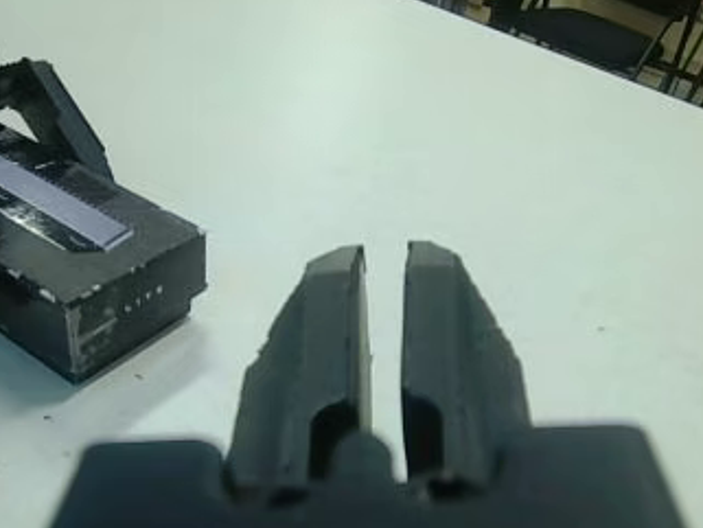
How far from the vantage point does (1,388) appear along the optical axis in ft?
0.623

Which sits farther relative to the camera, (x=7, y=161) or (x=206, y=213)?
(x=206, y=213)

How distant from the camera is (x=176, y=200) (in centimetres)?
28.8

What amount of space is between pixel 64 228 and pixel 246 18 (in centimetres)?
35.9

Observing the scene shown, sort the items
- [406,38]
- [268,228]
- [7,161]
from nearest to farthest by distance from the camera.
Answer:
[7,161], [268,228], [406,38]

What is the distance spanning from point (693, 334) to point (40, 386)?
0.260 metres

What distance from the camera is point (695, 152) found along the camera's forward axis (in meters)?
0.476

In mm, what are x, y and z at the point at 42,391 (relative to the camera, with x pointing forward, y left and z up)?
(192, 89, -37)

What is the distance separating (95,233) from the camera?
0.671 feet

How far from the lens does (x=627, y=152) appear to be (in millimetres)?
448

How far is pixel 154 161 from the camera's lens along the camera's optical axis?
31.3 cm

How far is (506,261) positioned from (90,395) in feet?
0.619

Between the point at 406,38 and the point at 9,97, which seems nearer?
the point at 9,97

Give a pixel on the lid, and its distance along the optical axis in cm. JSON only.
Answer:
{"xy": [36, 196], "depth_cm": 21.5}

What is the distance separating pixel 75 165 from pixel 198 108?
148 mm

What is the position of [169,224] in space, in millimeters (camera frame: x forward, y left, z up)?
(214, 59, 13)

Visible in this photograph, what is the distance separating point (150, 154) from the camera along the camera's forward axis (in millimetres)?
318

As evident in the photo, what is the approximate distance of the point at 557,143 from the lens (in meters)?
0.438
